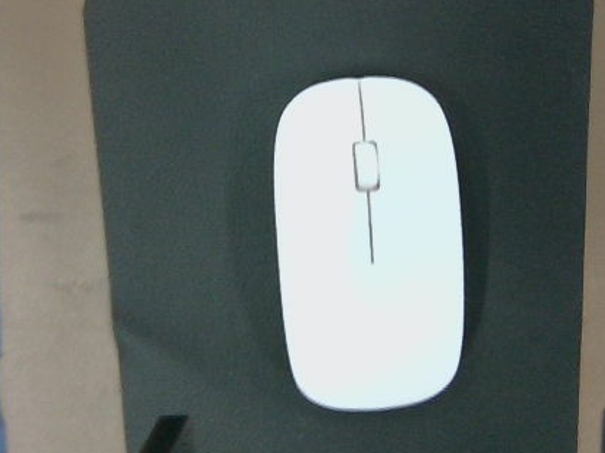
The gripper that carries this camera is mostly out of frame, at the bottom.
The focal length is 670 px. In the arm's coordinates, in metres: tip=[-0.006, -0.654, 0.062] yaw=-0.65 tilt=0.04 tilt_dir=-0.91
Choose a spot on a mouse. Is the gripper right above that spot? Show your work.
Mouse: at (367, 218)
Where the gripper would land: (376, 351)
Error right in the image ≈ -0.002 m
Error up in the image ≈ 0.044 m
Image right, in the arm's axes = (cos(yaw), sin(yaw)) = (cos(-0.65), sin(-0.65)) = (0.796, -0.605)
Image up, in the arm's axes = (-sin(yaw), cos(yaw)) = (0.605, 0.796)
Move = error right × image right + error up × image up = -0.002 × (0.796, -0.605) + 0.044 × (0.605, 0.796) = (0.025, 0.036) m
New position = tip + move = (-0.006, -0.654) + (0.025, 0.036) = (0.019, -0.618) m
Length of the move = √(0.025² + 0.036²) = 0.044 m
Lined up (within 0.02 m)? 0.044 ≥ 0.02, so no
